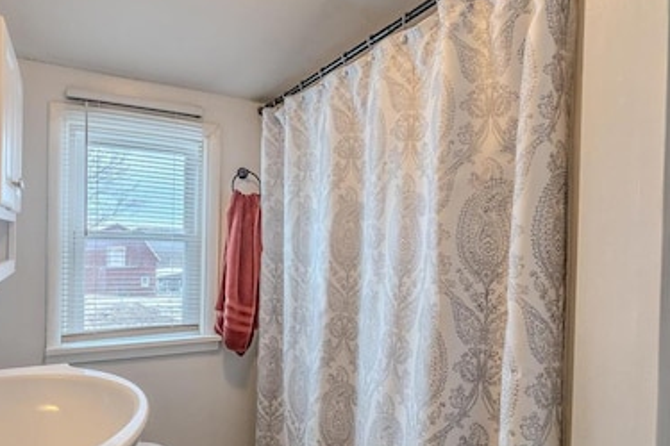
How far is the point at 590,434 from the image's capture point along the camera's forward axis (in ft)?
2.59

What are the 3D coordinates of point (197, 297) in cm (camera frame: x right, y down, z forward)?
(-74, 39, 211)

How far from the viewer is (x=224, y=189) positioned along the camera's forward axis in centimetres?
214

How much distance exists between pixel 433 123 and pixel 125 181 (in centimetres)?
147

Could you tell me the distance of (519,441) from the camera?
2.96ft

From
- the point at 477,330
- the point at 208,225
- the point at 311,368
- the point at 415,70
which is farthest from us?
the point at 208,225

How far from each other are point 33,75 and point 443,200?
1768 mm

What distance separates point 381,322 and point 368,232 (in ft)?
0.96

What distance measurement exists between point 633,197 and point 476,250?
0.39 meters

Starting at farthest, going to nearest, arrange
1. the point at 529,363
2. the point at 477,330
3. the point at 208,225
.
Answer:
the point at 208,225
the point at 477,330
the point at 529,363

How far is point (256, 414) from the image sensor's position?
2.13 metres

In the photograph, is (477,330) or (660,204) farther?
(477,330)

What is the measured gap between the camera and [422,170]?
48.3 inches

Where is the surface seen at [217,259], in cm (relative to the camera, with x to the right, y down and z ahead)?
(-63, 20, 212)

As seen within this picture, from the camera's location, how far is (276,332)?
1.97 meters

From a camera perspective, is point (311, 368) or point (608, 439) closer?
point (608, 439)

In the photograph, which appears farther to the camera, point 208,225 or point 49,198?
point 208,225

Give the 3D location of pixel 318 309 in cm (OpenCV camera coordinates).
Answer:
(-8, 33, 157)

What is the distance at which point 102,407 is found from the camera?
87 centimetres

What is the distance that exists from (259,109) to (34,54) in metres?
1.04

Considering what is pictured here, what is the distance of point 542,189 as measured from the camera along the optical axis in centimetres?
94

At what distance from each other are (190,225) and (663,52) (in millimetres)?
1861

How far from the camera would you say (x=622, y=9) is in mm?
793
